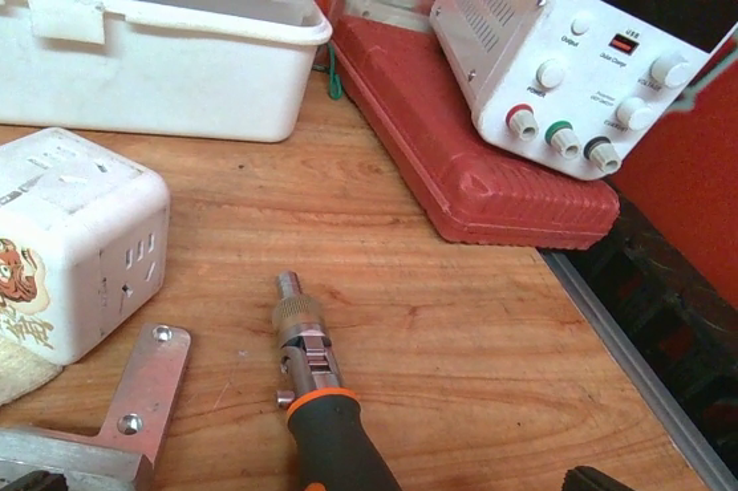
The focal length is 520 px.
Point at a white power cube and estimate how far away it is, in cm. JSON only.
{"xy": [45, 224], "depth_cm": 15.0}
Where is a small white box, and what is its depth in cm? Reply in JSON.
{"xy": [217, 69], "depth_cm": 27.5}
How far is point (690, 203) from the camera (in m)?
0.314
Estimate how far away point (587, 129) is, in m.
0.273
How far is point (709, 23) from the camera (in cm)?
23.7
